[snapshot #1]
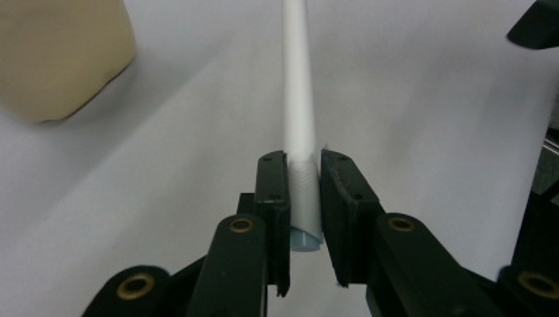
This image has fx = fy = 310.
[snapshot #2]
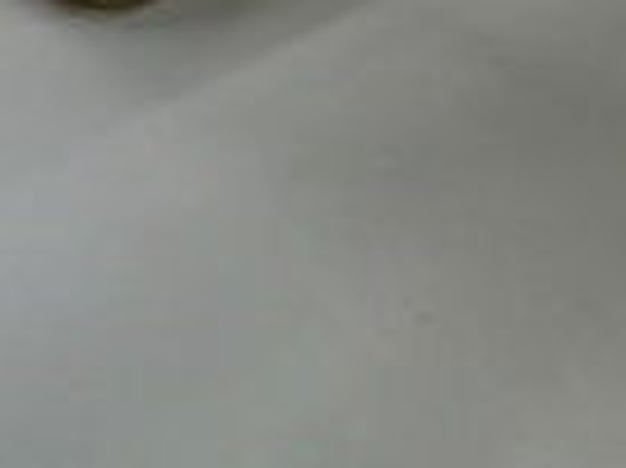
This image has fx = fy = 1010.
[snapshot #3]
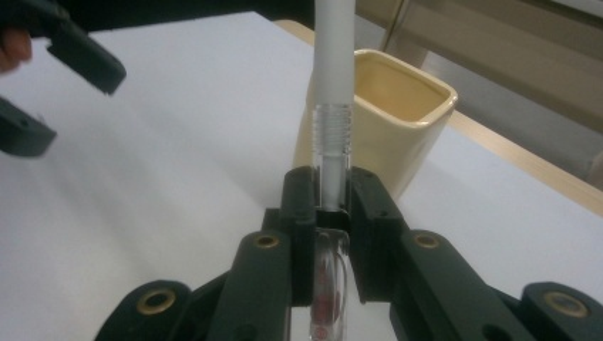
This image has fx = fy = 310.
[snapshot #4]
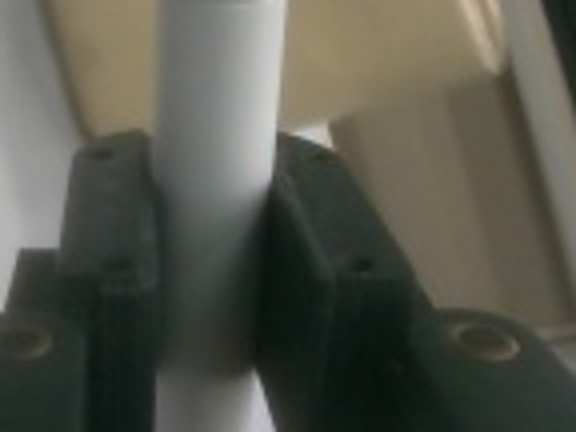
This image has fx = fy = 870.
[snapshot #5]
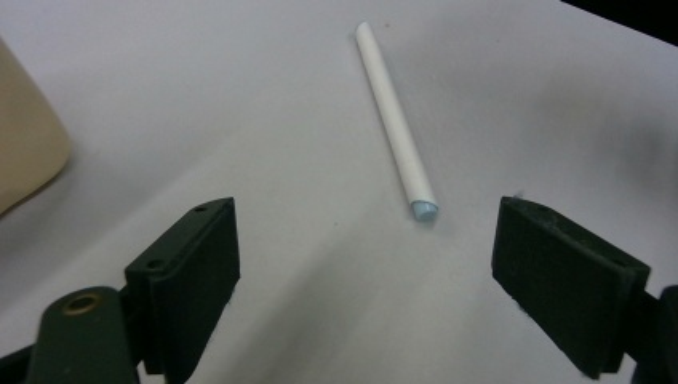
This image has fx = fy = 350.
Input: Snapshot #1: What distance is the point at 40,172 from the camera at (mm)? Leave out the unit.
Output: 164
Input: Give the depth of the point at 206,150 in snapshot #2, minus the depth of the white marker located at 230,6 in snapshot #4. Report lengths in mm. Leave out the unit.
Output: 140
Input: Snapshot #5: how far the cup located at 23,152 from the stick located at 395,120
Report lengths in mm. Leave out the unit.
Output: 165
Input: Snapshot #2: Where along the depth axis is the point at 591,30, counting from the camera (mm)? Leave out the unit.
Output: 278
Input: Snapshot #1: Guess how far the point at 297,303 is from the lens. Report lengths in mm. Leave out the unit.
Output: 155
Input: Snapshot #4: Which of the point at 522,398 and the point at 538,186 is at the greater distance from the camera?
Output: point at 538,186
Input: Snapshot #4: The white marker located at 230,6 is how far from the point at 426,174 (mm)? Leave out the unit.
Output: 1528
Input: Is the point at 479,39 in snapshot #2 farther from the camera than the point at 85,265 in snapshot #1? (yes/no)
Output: yes
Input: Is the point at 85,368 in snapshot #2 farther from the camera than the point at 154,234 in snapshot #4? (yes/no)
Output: yes
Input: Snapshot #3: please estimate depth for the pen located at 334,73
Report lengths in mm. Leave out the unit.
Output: 95
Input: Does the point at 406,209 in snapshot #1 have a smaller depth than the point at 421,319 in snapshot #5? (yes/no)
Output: no
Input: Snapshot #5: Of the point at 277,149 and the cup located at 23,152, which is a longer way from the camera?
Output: point at 277,149
